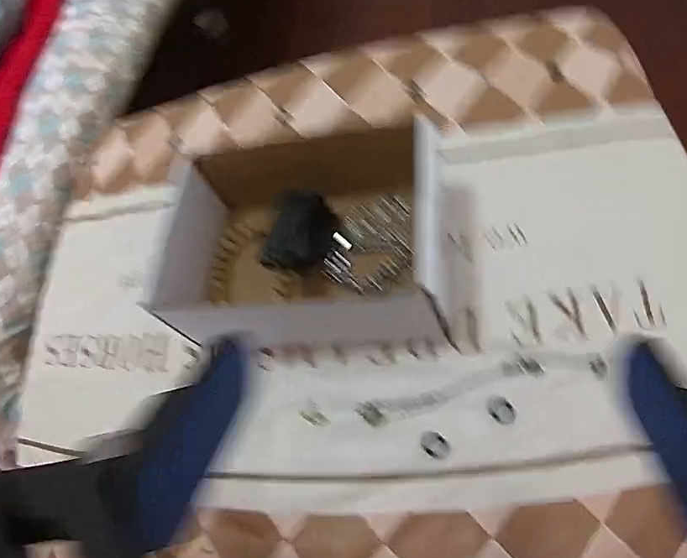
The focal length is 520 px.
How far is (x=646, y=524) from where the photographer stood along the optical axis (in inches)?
8.92

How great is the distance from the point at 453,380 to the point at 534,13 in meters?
1.073

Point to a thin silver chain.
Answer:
(414, 402)

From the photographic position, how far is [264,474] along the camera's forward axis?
31.2 centimetres

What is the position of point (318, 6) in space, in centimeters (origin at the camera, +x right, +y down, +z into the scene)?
(-9.1, -74.6, 129.8)

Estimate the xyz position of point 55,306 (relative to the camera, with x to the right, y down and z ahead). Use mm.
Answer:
(-276, 36, 440)

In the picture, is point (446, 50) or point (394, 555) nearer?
point (394, 555)

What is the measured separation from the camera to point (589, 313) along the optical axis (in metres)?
0.291

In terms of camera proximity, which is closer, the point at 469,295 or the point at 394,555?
the point at 394,555

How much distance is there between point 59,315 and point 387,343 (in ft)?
1.027

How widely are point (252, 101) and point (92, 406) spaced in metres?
0.313

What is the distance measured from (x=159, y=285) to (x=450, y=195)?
0.688 feet

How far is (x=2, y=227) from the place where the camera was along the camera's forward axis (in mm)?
508

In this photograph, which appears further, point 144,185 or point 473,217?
point 144,185

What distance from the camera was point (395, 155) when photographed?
339mm

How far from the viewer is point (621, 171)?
0.323 metres

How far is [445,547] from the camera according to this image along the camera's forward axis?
0.261 m

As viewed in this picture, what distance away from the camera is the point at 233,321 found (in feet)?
1.017
